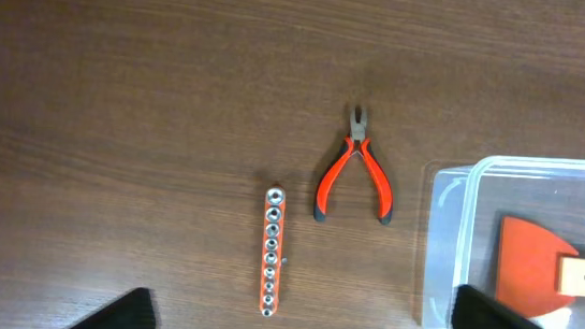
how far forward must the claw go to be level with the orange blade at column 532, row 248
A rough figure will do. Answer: approximately 8in
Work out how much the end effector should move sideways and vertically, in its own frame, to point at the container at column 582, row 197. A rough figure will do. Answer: right: 11in, then down: 4in
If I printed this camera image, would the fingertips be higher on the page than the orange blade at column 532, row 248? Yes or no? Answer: no
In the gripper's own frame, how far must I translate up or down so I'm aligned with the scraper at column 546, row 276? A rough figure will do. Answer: down: 6in
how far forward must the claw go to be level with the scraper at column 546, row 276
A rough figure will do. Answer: approximately 7in
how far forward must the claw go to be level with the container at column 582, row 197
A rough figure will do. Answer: approximately 9in
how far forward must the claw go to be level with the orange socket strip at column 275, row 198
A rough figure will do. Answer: approximately 8in
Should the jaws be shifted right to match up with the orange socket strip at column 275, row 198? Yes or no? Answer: no
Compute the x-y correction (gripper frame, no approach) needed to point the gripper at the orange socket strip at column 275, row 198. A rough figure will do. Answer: left: 1in, then down: 3in
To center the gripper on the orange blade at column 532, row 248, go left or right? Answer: right
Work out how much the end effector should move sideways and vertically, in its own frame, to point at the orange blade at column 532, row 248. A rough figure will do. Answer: right: 9in, then down: 5in
